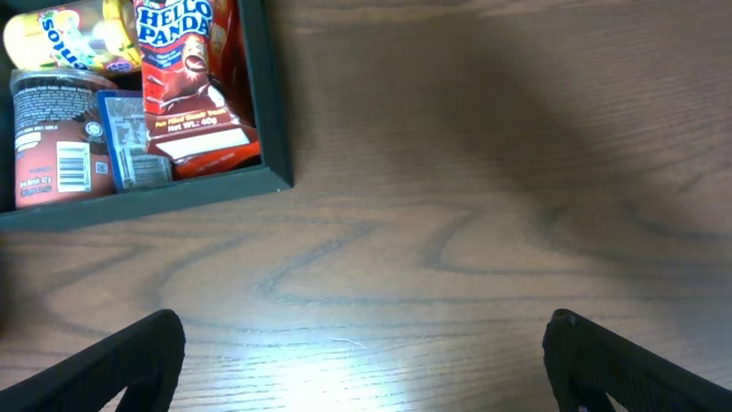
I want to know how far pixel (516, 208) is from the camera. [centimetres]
31.2

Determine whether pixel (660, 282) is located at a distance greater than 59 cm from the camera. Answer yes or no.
No.

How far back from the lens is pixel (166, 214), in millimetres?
315

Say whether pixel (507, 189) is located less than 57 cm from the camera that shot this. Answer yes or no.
Yes.

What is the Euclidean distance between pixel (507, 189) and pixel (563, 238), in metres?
0.061

